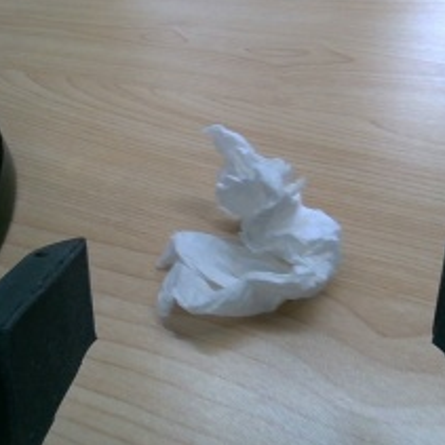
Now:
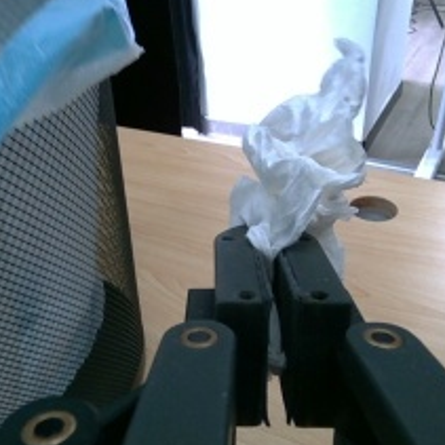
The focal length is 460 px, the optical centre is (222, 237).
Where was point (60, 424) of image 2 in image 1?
on the gripper
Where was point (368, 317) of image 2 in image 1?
[356, 87]
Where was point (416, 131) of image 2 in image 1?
out of view
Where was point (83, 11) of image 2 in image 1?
out of view
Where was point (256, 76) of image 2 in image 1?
out of view
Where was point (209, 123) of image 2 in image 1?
out of view
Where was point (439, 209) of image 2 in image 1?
out of view
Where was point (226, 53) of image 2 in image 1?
out of view
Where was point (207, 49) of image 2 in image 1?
out of view
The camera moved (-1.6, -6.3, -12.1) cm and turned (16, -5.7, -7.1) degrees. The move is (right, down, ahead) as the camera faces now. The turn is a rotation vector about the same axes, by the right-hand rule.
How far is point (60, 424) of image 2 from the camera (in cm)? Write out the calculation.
In image 1: it moves with the camera, so can't triangulate
Depth by eye ≈ 5.9 cm
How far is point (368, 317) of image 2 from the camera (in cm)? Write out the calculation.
In image 1: (356, 87)
Lens distortion: small
With the camera's turn undone = (356, 87) rotated by (-16, 5.7, 7.1) degrees = (410, 237)
Parallax in y = 237 - 317 = -80 px
Pixels from centre = 237 - 237 = 0 px
Depth = (focal length * move down - pixels from centre * move ahead) / parallax = (460 * (-6.3) - 0 * (-12.1)) / (-80) = (-2898 - 0) / (-80) = -2898 / (-80) = 36.2 cm
